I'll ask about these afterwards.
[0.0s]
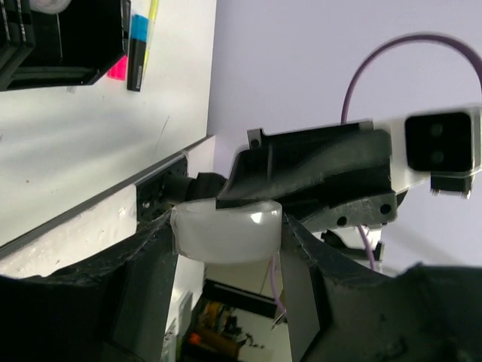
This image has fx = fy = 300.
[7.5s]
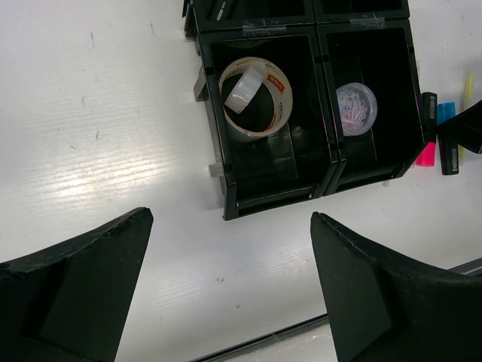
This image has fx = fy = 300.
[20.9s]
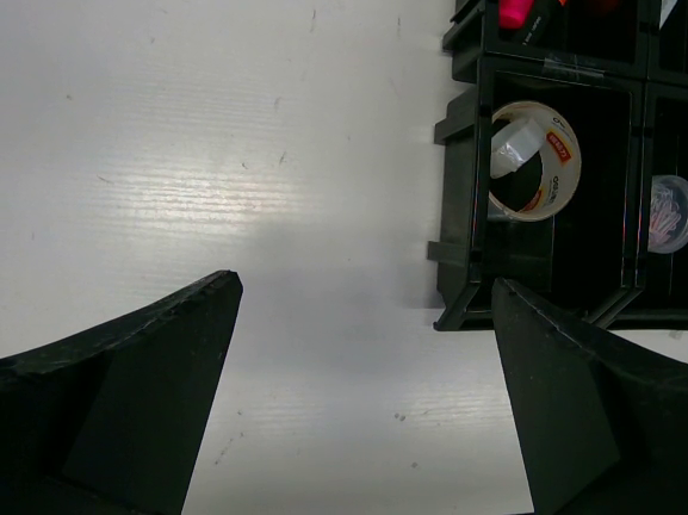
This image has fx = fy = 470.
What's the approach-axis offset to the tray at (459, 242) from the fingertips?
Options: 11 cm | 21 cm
11 cm
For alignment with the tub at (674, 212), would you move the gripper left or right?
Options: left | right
right
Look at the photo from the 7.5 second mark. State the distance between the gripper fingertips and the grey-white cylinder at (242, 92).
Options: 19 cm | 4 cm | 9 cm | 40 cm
19 cm
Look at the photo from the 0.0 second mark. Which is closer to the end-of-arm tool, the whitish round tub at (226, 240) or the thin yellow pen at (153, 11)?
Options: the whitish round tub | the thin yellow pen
the whitish round tub
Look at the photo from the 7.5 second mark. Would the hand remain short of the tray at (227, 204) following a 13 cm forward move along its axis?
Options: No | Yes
No
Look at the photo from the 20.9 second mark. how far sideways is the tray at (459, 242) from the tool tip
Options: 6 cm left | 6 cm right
6 cm right
